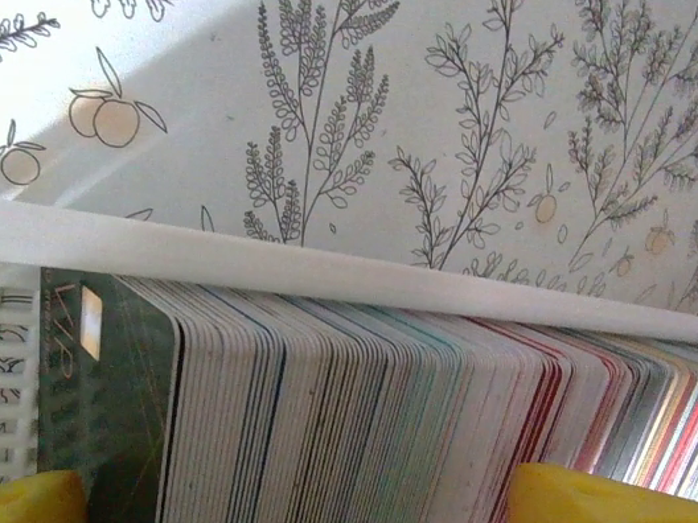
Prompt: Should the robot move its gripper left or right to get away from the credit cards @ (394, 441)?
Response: left

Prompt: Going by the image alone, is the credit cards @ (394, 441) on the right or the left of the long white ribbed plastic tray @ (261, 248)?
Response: right

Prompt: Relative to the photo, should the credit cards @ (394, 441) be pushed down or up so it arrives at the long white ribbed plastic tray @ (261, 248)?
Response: up

